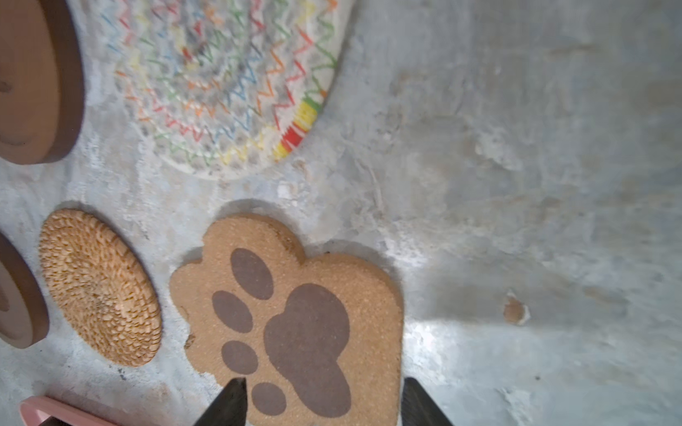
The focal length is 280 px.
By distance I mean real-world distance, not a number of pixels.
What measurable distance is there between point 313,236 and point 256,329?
0.184 ft

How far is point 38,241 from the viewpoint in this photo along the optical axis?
179 millimetres

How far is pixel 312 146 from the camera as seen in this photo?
0.106 meters

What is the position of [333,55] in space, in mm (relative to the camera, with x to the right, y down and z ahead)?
(-3, -45, 89)

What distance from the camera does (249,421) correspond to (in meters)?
0.150

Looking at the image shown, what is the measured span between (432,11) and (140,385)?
0.268 metres

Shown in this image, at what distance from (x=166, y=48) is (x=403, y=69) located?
0.088 metres

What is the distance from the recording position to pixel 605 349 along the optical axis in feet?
0.310

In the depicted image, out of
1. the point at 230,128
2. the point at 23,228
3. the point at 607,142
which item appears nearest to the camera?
the point at 607,142

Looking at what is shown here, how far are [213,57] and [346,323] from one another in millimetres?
108

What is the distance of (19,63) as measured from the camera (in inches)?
4.96

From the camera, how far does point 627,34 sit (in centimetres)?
7.7

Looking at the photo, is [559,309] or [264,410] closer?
[559,309]

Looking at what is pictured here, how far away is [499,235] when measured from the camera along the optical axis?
0.095 metres

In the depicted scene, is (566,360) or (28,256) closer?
(566,360)

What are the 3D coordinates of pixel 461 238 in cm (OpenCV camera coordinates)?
(4.0, 0.9, 9.9)

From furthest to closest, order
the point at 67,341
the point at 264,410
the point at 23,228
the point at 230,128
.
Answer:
the point at 67,341
the point at 23,228
the point at 264,410
the point at 230,128

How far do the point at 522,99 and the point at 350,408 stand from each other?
5.19 inches

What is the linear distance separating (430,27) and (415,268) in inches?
2.83

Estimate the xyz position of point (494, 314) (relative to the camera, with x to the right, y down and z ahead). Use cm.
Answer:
(5.4, 3.4, 10.2)

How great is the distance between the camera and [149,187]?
0.441ft

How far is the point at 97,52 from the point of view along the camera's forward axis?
4.81 inches

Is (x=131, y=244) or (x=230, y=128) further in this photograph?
(x=131, y=244)
